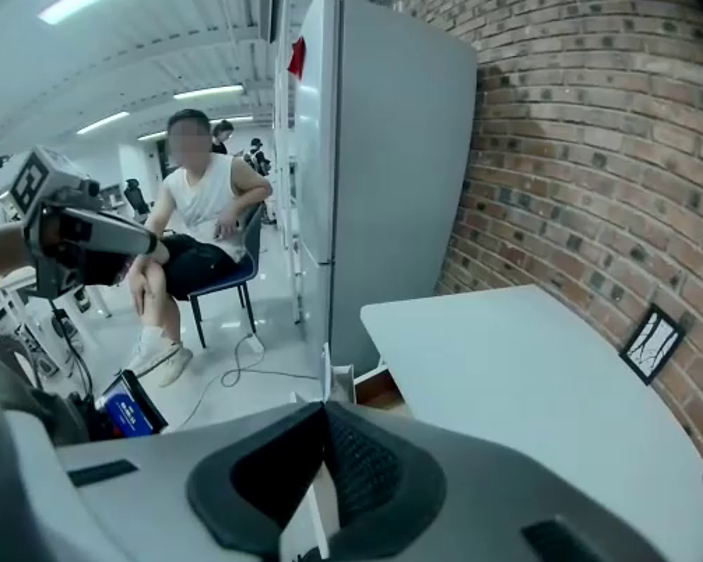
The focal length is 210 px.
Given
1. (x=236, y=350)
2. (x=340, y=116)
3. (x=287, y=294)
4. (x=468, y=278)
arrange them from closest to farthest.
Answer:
(x=340, y=116) → (x=468, y=278) → (x=236, y=350) → (x=287, y=294)

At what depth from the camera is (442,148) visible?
25.66 inches

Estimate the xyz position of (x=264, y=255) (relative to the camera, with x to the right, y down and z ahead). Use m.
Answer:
(-1.062, -0.333, 2.489)

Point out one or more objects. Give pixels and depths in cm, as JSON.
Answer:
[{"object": "tall grey fridge", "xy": [375, 189], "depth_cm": 64.4}]

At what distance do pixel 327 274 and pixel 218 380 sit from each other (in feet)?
2.87

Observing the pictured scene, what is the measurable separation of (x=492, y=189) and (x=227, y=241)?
1.21 m

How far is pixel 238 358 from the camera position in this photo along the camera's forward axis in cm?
110.4

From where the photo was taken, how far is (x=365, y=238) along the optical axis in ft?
2.35

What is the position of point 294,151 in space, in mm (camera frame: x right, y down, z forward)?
(-259, -621, 917)

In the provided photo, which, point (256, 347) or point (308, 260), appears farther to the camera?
point (256, 347)

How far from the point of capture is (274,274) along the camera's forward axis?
208.8cm

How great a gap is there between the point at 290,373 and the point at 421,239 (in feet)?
3.08

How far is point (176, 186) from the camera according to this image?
78.5cm

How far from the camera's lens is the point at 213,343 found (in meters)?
1.17

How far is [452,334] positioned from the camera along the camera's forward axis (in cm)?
35.4

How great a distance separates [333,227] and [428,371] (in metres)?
0.51

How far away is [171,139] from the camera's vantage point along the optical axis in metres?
0.62

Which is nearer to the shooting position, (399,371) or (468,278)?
(399,371)
